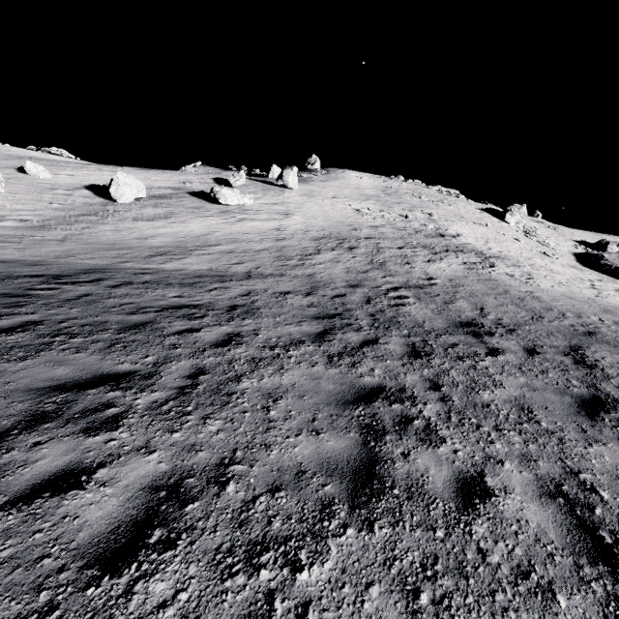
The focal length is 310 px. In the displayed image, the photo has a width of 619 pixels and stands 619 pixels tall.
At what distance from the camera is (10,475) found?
9.59ft

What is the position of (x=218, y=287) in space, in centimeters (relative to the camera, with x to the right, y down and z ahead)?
(-317, -75, 1073)

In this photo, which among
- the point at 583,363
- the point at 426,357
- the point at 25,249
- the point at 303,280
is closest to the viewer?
the point at 426,357

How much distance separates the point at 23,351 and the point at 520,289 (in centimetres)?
1761

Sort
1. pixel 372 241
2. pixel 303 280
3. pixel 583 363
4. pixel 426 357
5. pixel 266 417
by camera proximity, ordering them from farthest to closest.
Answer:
pixel 372 241 → pixel 303 280 → pixel 583 363 → pixel 426 357 → pixel 266 417

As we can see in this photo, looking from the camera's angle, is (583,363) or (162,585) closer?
(162,585)

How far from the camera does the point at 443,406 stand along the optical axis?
4.90 m

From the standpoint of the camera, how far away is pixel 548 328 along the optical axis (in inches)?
389

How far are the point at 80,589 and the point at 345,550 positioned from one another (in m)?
1.92

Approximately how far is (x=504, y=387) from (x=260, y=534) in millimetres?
5129

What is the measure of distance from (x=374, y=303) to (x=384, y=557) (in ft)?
28.2

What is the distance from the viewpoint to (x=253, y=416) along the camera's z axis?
4184 millimetres

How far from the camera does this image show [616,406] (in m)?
5.48

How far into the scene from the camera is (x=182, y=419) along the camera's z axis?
3.97 m

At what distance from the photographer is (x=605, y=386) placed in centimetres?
623

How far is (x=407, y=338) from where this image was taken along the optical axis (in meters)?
7.77

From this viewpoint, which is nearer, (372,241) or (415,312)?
(415,312)

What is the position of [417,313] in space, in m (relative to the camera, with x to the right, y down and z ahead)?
(3.50, 0.14, 10.05)

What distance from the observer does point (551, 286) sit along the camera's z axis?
53.4 ft

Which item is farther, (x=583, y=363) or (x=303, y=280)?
(x=303, y=280)

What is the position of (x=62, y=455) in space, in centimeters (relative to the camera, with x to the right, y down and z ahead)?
(-257, 151, 322)

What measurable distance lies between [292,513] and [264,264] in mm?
12677

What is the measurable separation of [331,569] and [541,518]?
2233 millimetres
